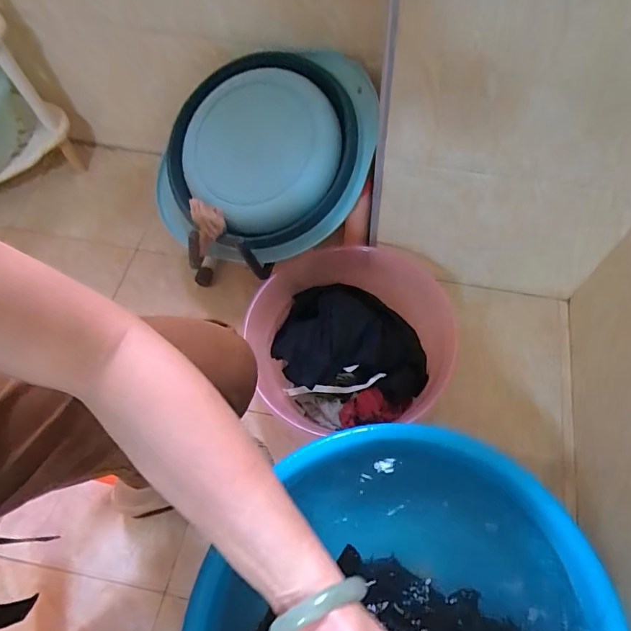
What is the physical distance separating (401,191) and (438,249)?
142 millimetres

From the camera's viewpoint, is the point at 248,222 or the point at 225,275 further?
the point at 225,275

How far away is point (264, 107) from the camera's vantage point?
753 mm

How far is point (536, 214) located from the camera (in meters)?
0.650

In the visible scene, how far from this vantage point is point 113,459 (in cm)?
34.9

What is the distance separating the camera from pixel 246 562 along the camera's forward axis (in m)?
0.272

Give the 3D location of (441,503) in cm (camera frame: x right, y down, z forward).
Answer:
(16.8, 25.1, 54.0)

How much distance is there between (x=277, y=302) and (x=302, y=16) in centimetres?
45.2

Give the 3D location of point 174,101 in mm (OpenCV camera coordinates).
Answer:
(-287, -440, 935)

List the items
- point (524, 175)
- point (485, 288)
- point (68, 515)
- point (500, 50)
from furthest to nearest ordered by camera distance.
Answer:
point (485, 288) → point (68, 515) → point (524, 175) → point (500, 50)

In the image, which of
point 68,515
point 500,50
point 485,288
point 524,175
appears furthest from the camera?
point 485,288

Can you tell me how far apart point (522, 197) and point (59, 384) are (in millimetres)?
642

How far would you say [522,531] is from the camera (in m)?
0.502

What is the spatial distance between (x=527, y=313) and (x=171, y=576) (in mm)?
781

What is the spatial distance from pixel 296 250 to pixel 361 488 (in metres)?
0.387

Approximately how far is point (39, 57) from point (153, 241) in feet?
1.365

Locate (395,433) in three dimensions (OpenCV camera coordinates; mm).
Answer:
(110, 161, 561)

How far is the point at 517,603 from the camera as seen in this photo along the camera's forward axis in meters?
0.482

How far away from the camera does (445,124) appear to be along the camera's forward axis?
57.9 cm

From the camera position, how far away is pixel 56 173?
3.392 feet

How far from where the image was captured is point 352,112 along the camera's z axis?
66.7cm

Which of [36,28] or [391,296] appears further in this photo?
[36,28]

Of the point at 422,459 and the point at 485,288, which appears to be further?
the point at 485,288
